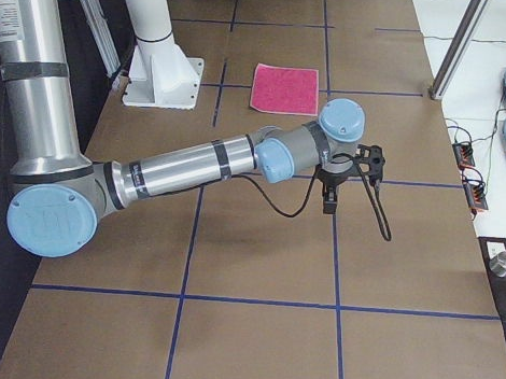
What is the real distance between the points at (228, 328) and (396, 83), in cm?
107.9
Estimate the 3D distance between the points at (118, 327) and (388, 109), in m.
1.103
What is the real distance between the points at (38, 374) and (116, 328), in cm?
19.0
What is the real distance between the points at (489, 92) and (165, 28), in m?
1.292
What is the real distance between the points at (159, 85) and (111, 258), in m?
0.632
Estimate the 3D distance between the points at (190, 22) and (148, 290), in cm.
118.4
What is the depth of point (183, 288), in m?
1.032
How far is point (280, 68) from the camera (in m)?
1.521
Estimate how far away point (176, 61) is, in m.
1.379
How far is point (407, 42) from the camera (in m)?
1.634
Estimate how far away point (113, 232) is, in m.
1.130
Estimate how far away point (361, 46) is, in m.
1.624
